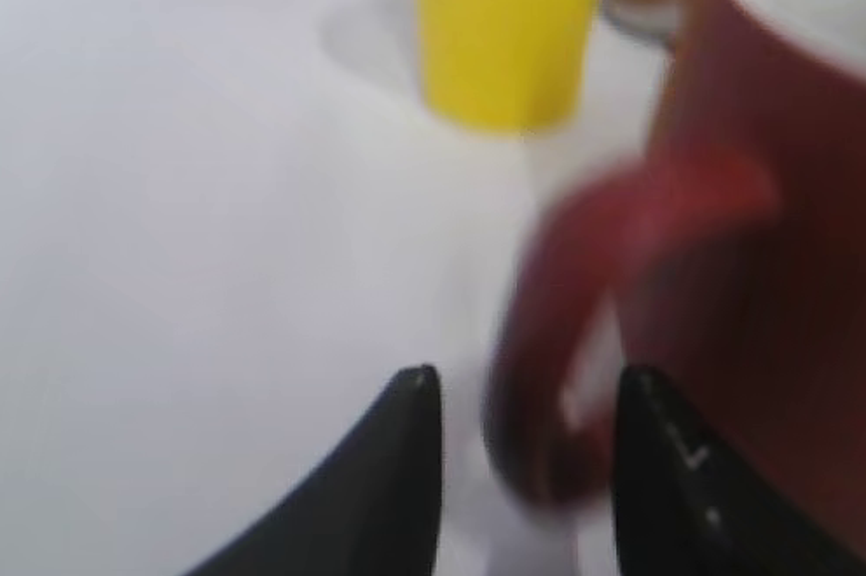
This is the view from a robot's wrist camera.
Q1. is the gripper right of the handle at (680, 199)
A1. No.

